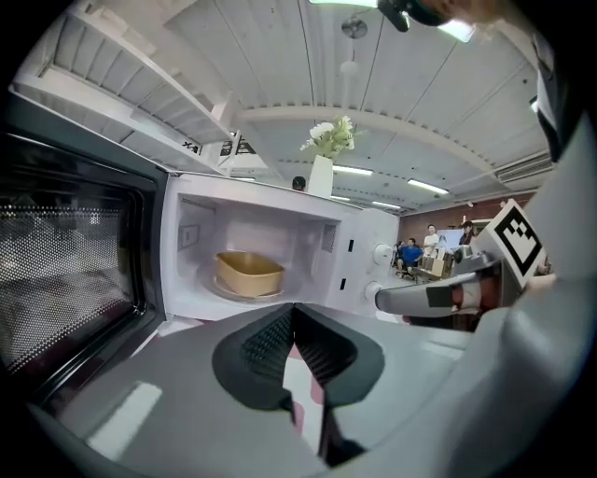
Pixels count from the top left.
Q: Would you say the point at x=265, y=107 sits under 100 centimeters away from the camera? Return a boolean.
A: False
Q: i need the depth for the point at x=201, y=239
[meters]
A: Approximately 0.364 meters
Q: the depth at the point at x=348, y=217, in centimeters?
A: Approximately 25.2 centimeters
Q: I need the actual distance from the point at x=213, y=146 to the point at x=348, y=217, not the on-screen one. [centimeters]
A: Approximately 200.9 centimeters
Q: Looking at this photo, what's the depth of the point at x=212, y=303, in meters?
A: Approximately 0.205 meters
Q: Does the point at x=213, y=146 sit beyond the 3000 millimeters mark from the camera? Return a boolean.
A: False
